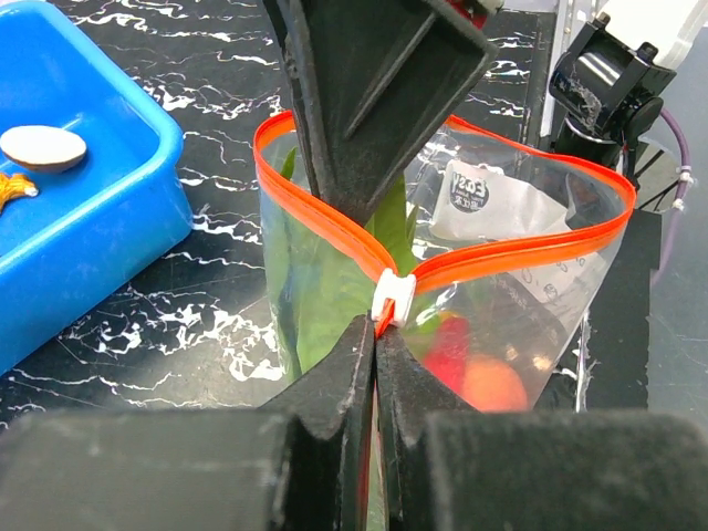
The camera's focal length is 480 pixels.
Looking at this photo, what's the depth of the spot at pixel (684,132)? The depth is 497 millimetres.
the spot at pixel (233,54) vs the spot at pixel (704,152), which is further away The spot at pixel (233,54) is the farther one.
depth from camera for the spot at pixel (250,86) 595 millimetres.
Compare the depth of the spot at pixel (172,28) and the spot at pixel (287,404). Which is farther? I'd go with the spot at pixel (172,28).
